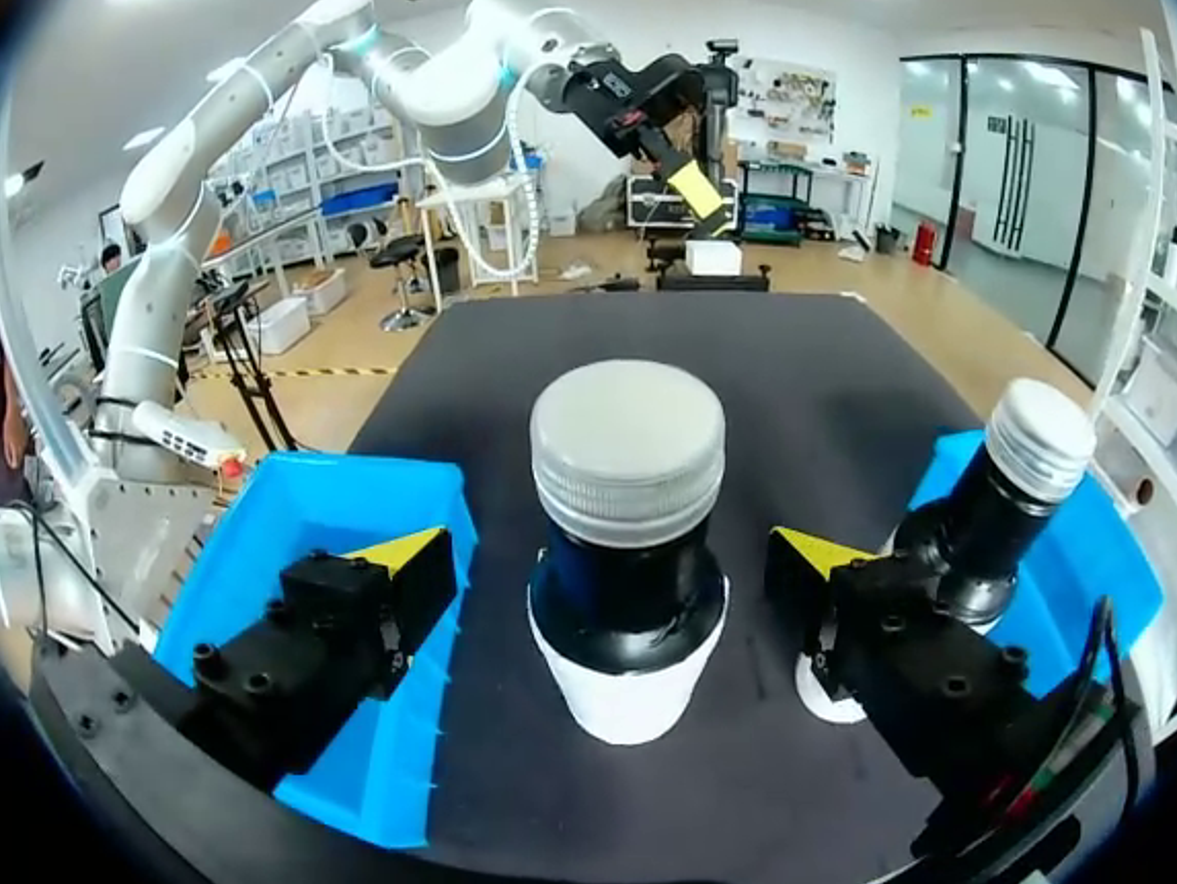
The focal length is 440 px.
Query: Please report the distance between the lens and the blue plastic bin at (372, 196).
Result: 314.2 cm
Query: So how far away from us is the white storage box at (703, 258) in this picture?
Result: 237.8 cm
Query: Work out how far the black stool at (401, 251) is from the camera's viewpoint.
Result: 207.9 cm
